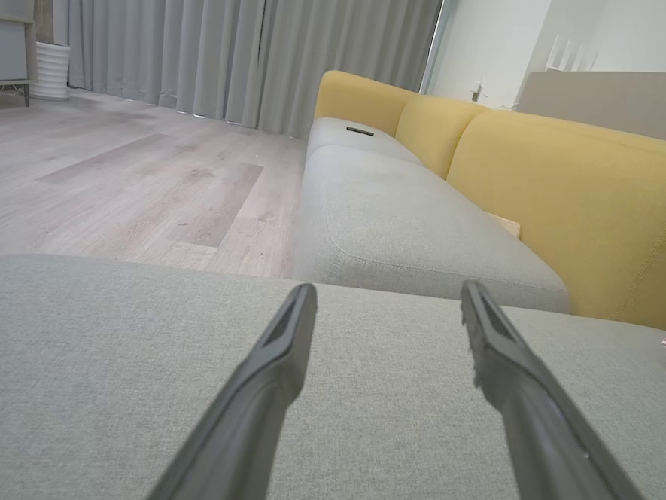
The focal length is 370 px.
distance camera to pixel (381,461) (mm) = 237
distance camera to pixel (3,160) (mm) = 1614
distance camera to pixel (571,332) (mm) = 456
